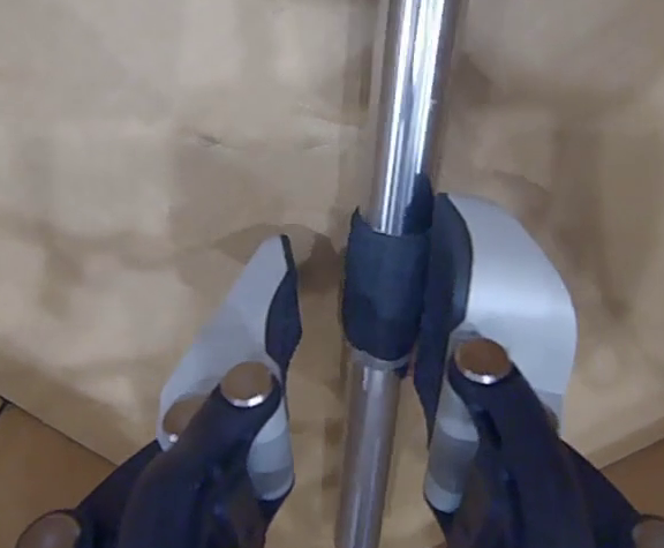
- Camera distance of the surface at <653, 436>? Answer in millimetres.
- 164mm
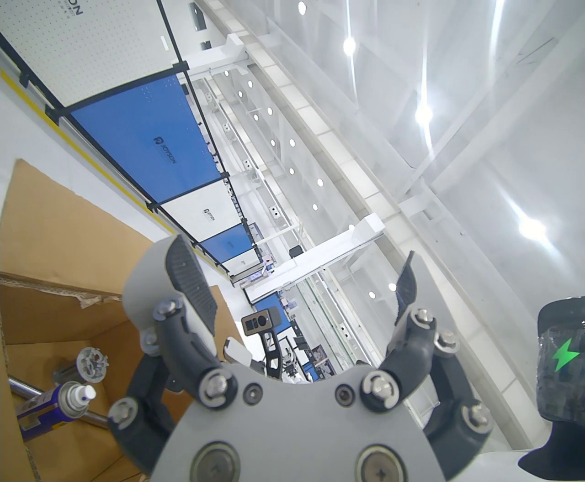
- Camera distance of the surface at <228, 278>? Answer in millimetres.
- 5516mm
